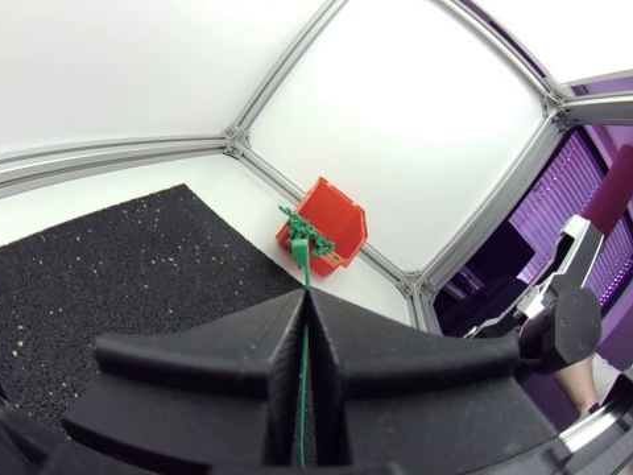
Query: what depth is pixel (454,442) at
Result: ~2.8 centimeters
